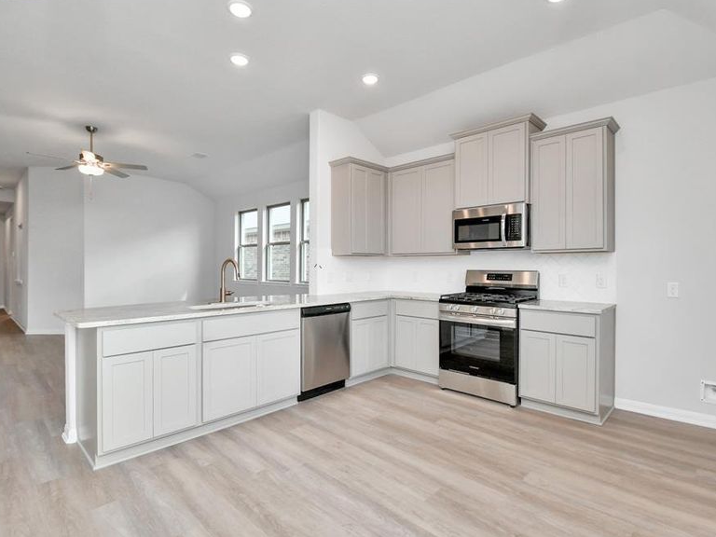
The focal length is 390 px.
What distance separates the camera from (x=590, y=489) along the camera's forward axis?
83.5 inches

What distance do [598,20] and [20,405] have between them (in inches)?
221

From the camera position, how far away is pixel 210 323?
9.41ft

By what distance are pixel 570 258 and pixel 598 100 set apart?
141 centimetres

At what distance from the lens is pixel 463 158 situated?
12.8 feet

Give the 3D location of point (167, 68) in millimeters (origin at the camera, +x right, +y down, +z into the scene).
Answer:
(-1659, -1744, 3418)

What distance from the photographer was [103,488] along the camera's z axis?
221cm

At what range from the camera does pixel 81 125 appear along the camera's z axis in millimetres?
4846

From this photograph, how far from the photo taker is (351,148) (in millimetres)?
4706

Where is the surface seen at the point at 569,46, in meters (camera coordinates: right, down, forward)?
(1.64, -1.73, 2.98)

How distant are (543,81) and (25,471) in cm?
472

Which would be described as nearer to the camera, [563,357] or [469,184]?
[563,357]

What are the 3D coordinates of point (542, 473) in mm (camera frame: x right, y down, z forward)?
(1105, 1226, 2304)

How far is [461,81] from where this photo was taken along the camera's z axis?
3.62 m

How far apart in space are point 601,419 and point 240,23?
4.00 m

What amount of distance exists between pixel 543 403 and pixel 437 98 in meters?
3.04

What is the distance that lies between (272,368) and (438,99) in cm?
306

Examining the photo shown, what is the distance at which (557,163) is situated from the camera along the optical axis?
336 centimetres

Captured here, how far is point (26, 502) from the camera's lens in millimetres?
2094

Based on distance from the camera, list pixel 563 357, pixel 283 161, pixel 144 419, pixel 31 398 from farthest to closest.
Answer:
pixel 283 161 > pixel 31 398 > pixel 563 357 > pixel 144 419

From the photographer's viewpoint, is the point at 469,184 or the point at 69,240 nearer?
the point at 469,184

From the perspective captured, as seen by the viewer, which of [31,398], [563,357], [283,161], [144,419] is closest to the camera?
[144,419]

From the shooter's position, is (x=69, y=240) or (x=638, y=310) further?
(x=69, y=240)
